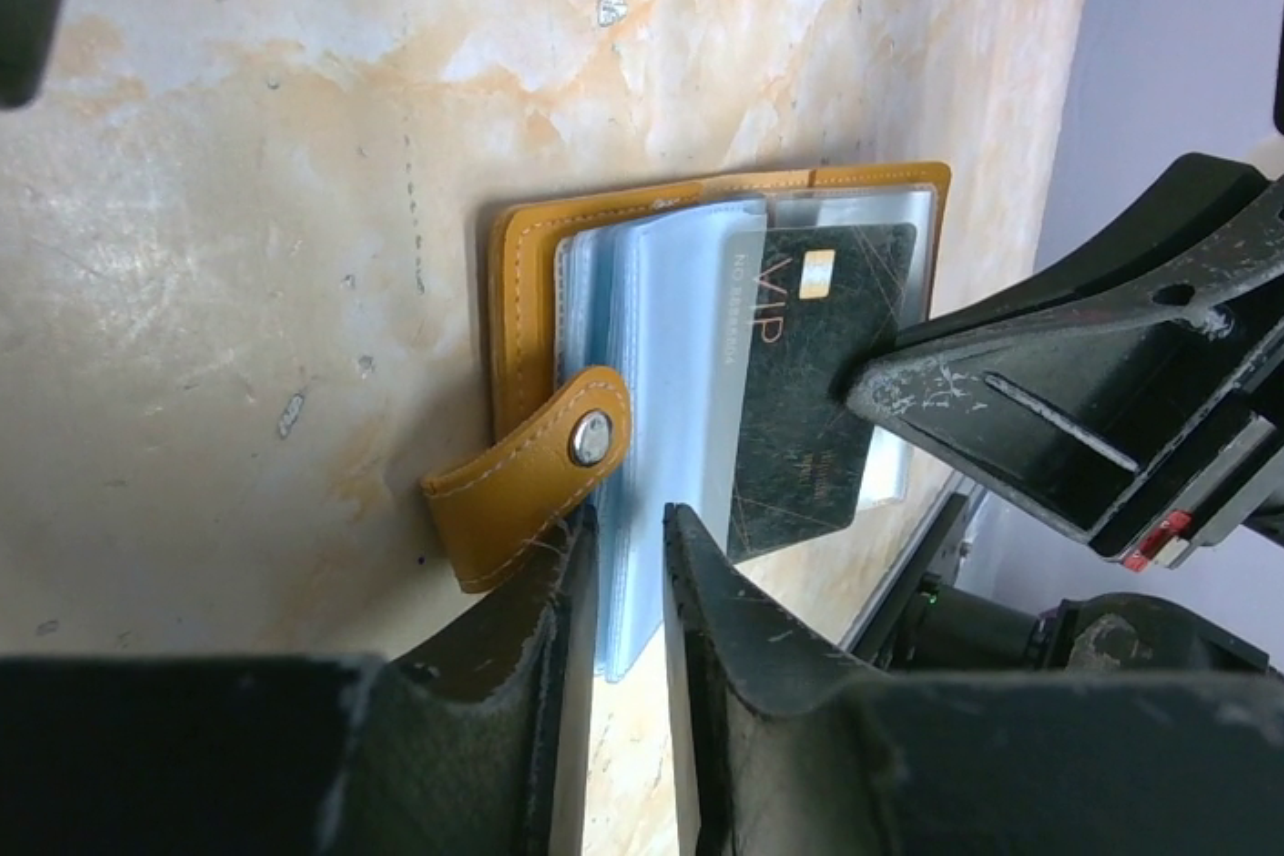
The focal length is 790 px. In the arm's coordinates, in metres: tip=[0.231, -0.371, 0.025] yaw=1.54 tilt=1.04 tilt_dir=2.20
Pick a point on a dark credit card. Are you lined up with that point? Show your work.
Dark credit card: at (809, 385)
Where the gripper would land if lowered straight down: (618, 517)
Offset right in the image ≈ 0.065 m
Offset up in the image ≈ 0.013 m
Image right, in the arm's axes = (cos(yaw), sin(yaw)) = (cos(1.54), sin(1.54)) = (0.031, 1.000)
Image up, in the arm's axes = (-sin(yaw), cos(yaw)) = (-1.000, 0.031)
Move = offset right × image right + offset up × image up = 0.065 × (0.031, 1.000) + 0.013 × (-1.000, 0.031) = (-0.011, 0.065) m
New position = tip + move = (0.231, -0.371) + (-0.011, 0.065) = (0.220, -0.306) m
Length of the move = √((-0.011)² + 0.065²) = 0.066 m
Lined up (within 0.02 m)? 0.066 ≥ 0.02, so no
